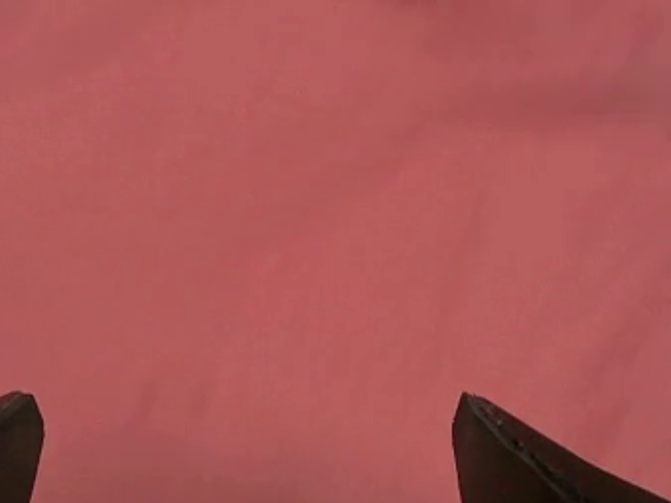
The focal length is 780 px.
**Question:** L/R offset to the salmon-red t-shirt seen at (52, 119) from the tips?
**Answer:** Left 10.0cm

**Question:** Along the viewing direction, how far away is the salmon-red t-shirt?
**Answer:** 35.5cm

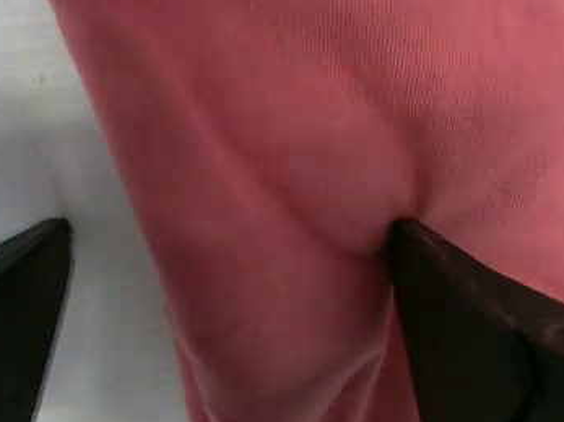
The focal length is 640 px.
**Question:** L/R offset to the salmon-red t-shirt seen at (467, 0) from the tips?
**Answer:** Right 4.8cm

**Question:** Along the viewing direction, how far away is the salmon-red t-shirt?
**Answer:** 12.7cm

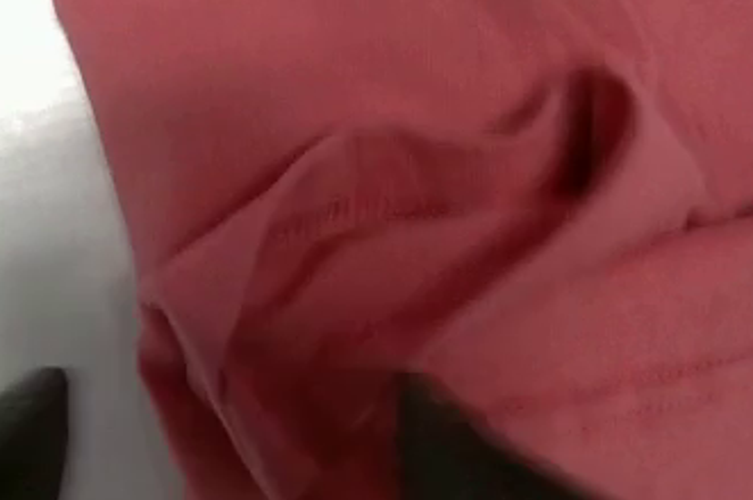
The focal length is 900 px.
**Question:** L/R offset to the salmon-red t-shirt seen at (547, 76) from the tips?
**Answer:** Right 6.3cm

**Question:** Along the viewing direction, how far away is the salmon-red t-shirt?
**Answer:** 18.0cm

